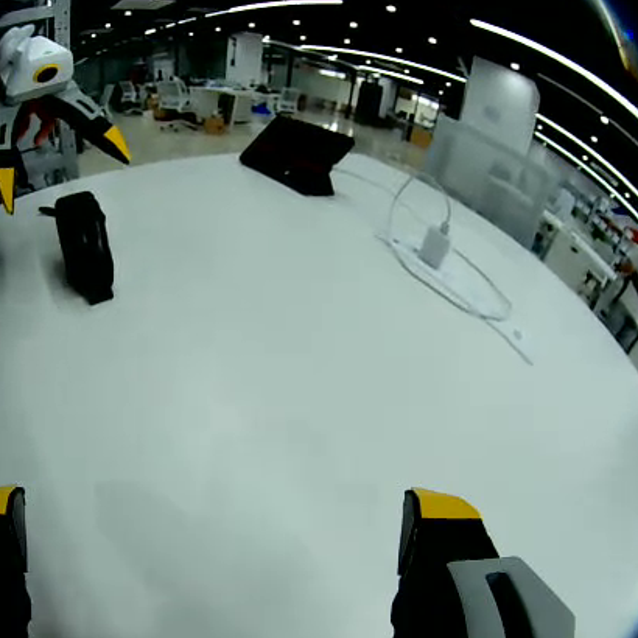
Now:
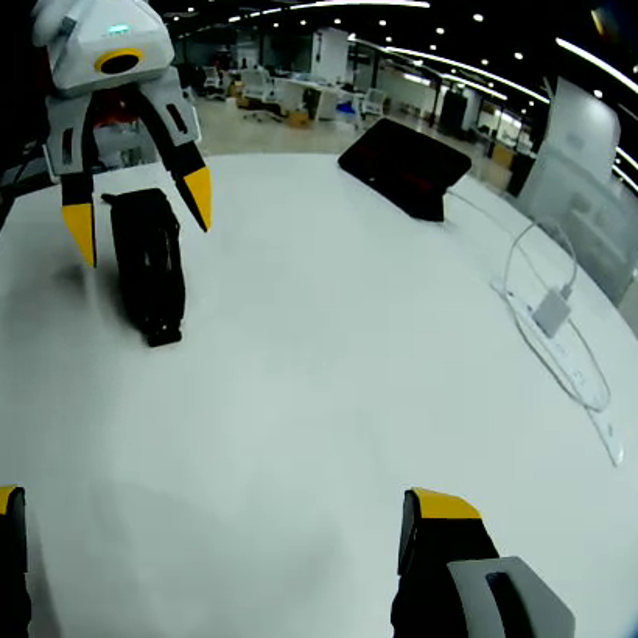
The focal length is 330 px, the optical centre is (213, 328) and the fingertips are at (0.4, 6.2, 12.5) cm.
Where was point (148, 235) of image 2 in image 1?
[84, 223]
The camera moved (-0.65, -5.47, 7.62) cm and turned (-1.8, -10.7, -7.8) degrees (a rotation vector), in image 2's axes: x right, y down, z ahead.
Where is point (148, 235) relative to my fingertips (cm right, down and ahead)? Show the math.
In image 1: (84, 223)
Lens distortion: too large to triangulate
Estimated depth ≈ 22.5 cm
Right of the camera ≈ -4.6 cm
Down from the camera ≈ -6.6 cm
Offset = (right, down, depth) - fingertips = (-4.6, -6.6, 22.5) - (0.4, 6.2, 12.5) = (-5.0, -12.8, 10.0) cm
Between the fingers? no
